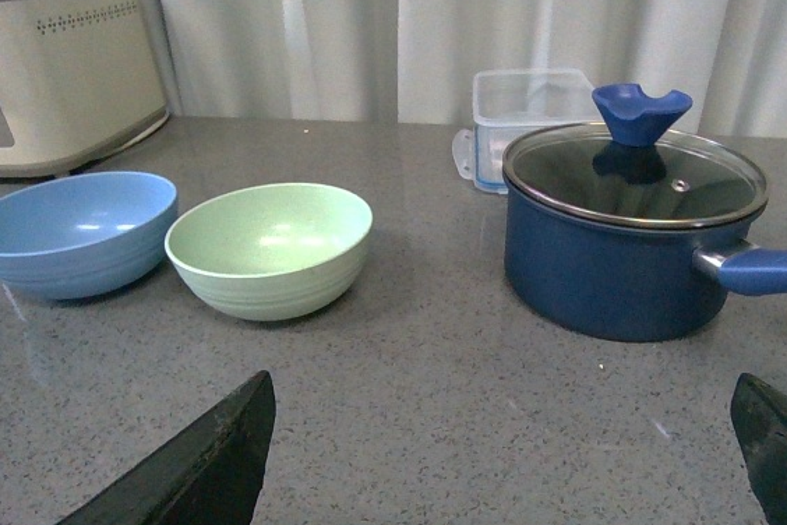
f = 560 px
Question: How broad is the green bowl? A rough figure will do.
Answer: ~5 in

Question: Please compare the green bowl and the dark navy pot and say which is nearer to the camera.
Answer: the dark navy pot

